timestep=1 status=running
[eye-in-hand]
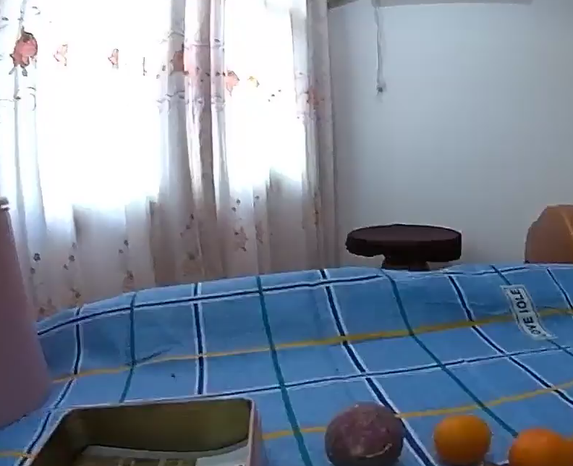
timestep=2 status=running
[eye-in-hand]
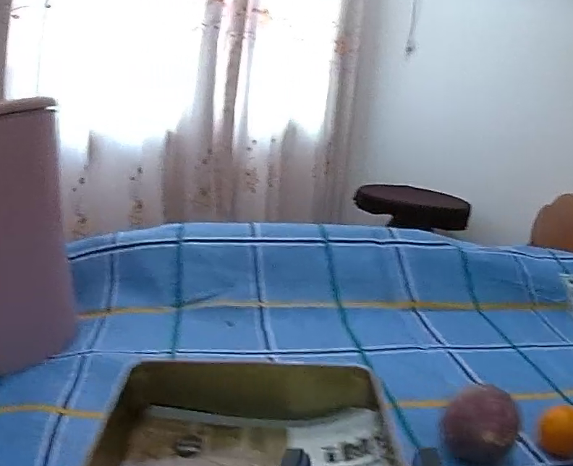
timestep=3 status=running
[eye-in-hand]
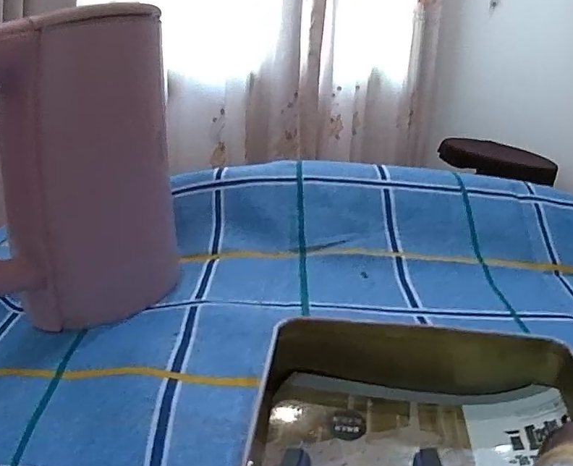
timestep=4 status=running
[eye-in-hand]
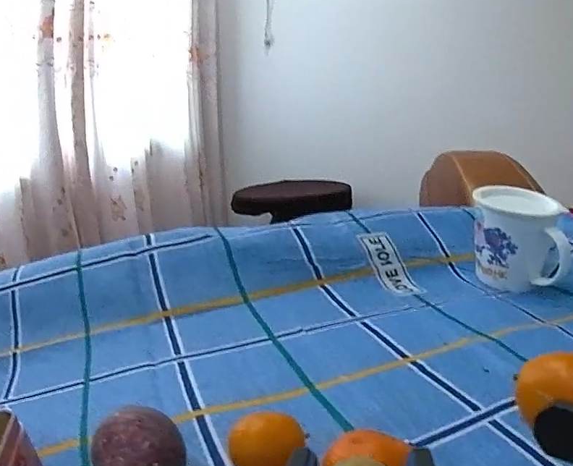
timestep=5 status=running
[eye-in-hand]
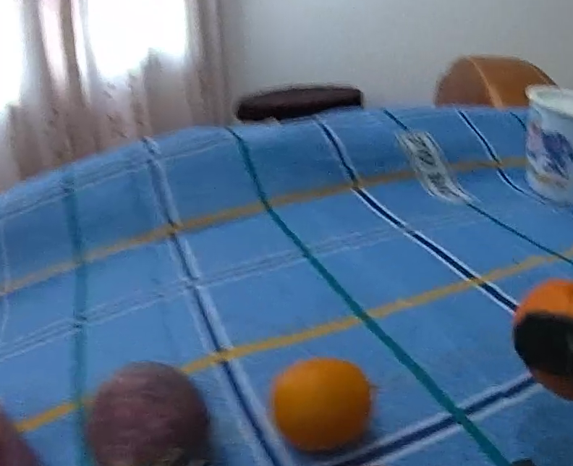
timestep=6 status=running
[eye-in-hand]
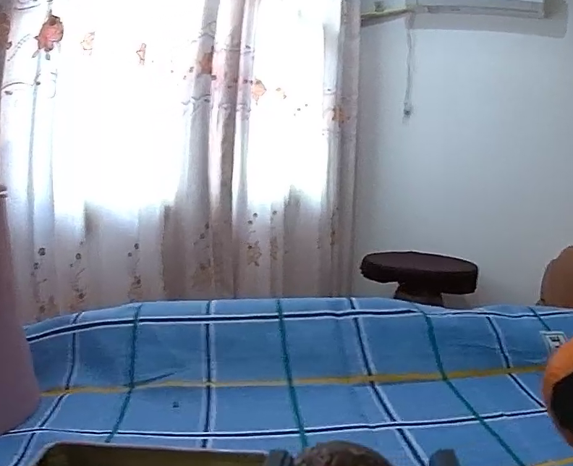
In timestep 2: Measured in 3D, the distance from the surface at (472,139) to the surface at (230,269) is 235 cm.
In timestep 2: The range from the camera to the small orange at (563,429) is 22 cm.
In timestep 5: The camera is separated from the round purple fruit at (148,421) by 13 cm.
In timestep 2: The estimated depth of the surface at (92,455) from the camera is 17 cm.
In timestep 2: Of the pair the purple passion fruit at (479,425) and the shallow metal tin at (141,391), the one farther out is the shallow metal tin.
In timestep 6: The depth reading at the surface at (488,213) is 239 cm.
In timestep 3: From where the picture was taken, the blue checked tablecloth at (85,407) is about 21 cm away.
